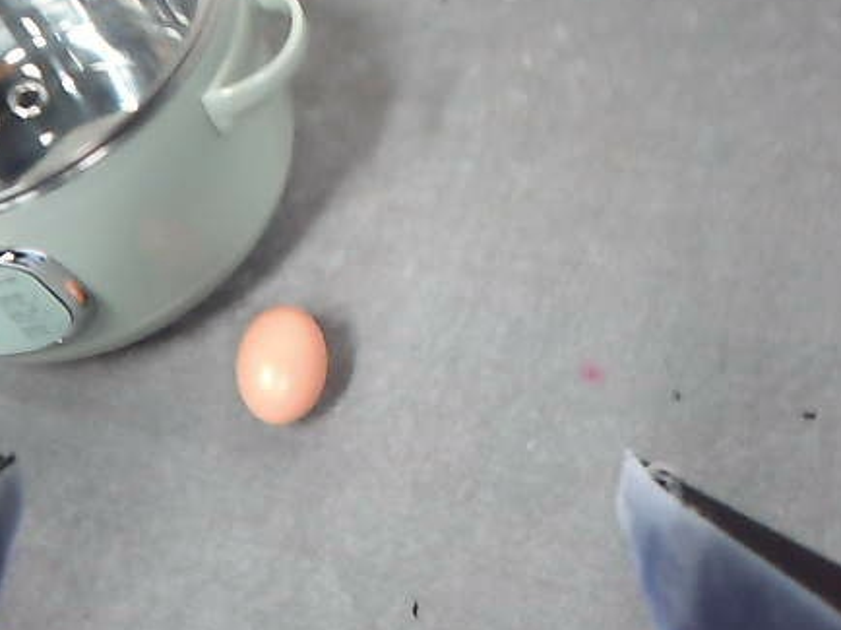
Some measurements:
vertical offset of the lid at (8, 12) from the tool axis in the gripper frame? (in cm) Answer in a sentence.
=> The gripper's vertical error to the lid at (8, 12), expressed in its own frame, is 5.1 cm up.
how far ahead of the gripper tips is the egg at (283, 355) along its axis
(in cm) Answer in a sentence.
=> Moving straight along its axis, the tool tip reaches the level of the egg at (283, 355) after 24.8 cm.
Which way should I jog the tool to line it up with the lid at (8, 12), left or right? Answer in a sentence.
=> To reach the lid at (8, 12), the hand has to go left.
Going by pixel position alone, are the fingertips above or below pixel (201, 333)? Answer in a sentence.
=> In the photo, the fingertips are below pixel (201, 333).
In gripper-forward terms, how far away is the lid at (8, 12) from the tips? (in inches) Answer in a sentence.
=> The forward offset of the lid at (8, 12) from the gripper's fingertips along the gripper's axis is 14.7 in.
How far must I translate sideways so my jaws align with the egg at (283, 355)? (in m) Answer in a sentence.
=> The side-to-side move that centers the gripper on the egg at (283, 355) is 0.025 m left.
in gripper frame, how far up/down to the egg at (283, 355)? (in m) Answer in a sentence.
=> The up/down offset of the egg at (283, 355) from the tool axis, in gripper coordinates, is 0.091 m down.
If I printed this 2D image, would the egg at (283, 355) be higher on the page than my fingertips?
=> Yes.
